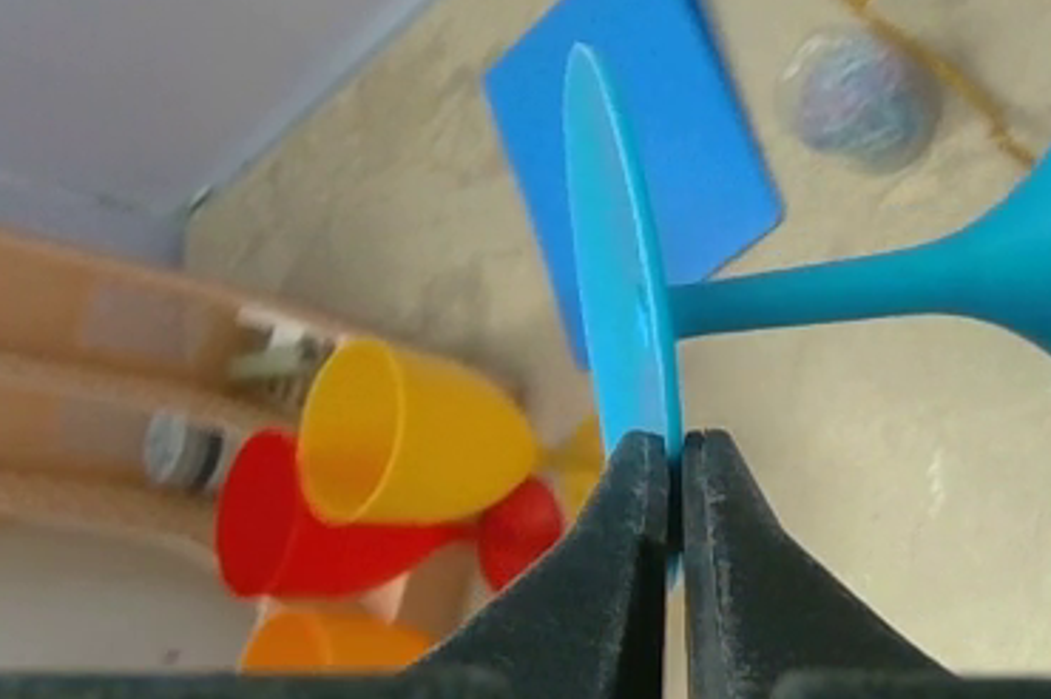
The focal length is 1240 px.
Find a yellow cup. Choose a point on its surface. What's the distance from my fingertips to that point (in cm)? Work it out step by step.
Where the fingertips would meet: at (677, 447), depth: about 15.0 cm
Yellow cup: at (413, 430), depth: about 54.0 cm
Forward = object depth - fingertip depth = 54.0 - 15.0 = 39.0 cm
Right of the fingertips: about -12.0 cm
Down from the fingertips: about 3.2 cm
Distance = sqrt(forward^2 + right^2 + down^2) = sqrt(39.0^2 + (-12.0)^2 + 3.2^2) = 40.9 cm
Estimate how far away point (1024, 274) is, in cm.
17.2
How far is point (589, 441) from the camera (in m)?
0.693
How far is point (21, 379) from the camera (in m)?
0.792
